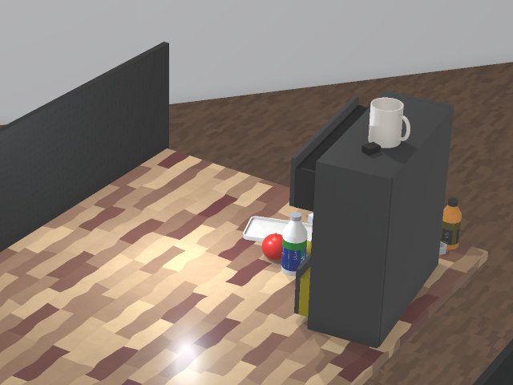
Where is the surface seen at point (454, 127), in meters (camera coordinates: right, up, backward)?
(0.970, 0.316, -7.097)

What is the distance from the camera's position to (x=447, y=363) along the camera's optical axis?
532.9 cm

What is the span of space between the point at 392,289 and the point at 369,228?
22.2 cm

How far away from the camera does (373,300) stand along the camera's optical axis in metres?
3.68

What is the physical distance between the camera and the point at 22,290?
12.907ft

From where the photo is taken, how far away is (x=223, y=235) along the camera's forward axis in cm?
422.7

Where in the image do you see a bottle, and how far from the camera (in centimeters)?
(451, 224), 415.0 centimeters

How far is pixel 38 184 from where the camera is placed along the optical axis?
13.699 ft

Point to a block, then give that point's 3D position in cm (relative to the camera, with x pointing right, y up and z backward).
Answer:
[371,148], at (28.6, 10.8, -360.4)

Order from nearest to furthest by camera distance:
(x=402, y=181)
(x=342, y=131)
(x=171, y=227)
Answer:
(x=402, y=181)
(x=342, y=131)
(x=171, y=227)

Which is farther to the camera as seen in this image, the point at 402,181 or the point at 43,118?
the point at 43,118

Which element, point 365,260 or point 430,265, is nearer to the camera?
point 365,260

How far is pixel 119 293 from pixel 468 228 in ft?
8.59

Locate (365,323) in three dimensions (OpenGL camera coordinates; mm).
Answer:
(280, -336, -3718)

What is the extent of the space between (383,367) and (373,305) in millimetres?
1659

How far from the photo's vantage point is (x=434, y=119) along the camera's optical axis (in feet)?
12.49

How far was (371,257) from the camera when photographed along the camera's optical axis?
3624mm

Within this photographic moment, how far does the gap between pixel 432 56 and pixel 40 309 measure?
13.807 feet

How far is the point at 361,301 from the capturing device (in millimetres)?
3694
